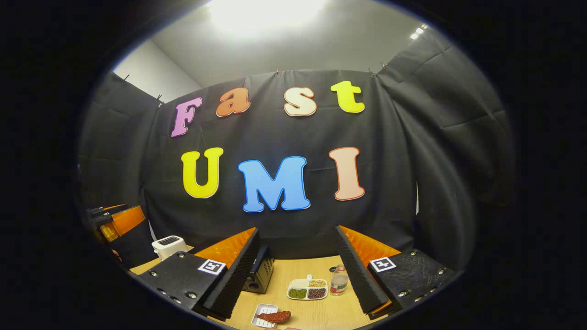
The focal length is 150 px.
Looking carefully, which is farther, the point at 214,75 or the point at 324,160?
the point at 214,75

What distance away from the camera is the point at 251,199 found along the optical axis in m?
0.705

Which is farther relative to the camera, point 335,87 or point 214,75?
point 214,75

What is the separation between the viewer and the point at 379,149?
72.6 cm

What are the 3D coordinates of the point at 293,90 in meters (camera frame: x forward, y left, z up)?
(0.790, 0.003, 0.542)

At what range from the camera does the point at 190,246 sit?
0.629 m

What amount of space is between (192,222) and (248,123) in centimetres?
75.4

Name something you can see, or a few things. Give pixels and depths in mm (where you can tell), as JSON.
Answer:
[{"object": "small bottle", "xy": [339, 280]}, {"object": "oven", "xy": [258, 276], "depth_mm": 369}, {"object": "white toaster", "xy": [168, 245]}, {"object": "small white tray", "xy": [259, 321]}]

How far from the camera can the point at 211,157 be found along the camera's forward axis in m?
0.722

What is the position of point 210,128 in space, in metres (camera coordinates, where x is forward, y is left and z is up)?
(0.746, 0.500, 0.268)

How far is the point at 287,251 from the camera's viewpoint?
0.669 meters

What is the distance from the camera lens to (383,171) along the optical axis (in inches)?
27.56

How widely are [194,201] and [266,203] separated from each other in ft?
1.469

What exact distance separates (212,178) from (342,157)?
2.326 ft

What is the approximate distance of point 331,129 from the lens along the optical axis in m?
0.753

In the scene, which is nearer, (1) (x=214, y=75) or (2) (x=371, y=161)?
(2) (x=371, y=161)

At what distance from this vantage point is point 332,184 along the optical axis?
0.717 metres

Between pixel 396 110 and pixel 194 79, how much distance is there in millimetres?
2769
